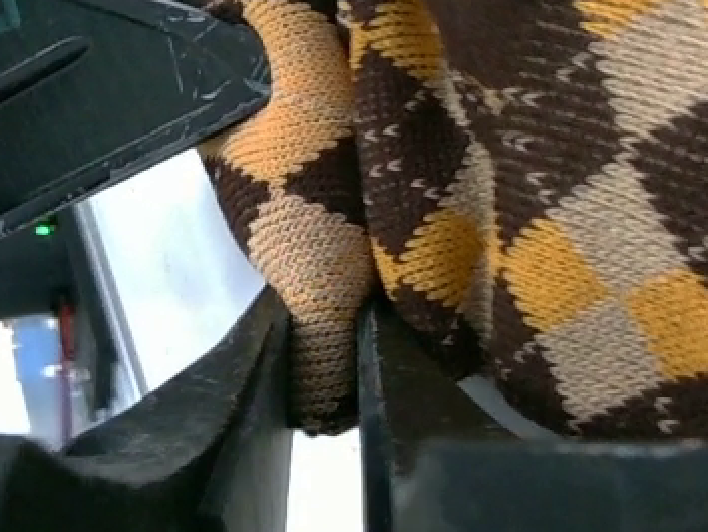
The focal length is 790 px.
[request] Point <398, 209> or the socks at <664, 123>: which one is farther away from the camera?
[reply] point <398, 209>
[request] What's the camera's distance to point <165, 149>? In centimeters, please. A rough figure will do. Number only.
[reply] 14
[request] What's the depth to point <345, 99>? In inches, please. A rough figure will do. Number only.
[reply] 5
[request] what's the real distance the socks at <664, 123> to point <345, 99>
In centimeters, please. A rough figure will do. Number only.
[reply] 6
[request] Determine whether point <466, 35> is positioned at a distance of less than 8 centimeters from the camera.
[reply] no
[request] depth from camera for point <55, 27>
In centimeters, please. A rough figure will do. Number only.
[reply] 14
